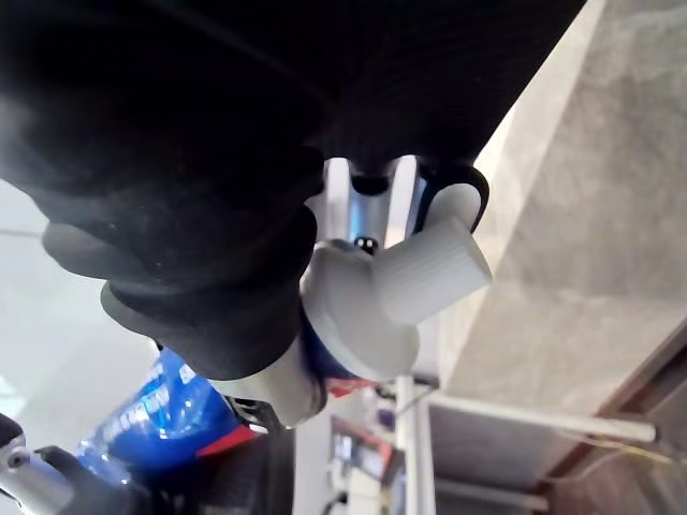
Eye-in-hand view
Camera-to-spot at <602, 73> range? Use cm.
13.5 cm.
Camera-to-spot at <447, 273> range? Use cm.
8.0 cm.
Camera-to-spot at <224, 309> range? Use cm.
6.3 cm.
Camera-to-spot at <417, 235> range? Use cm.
8.4 cm.
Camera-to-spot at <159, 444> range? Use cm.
17.0 cm.
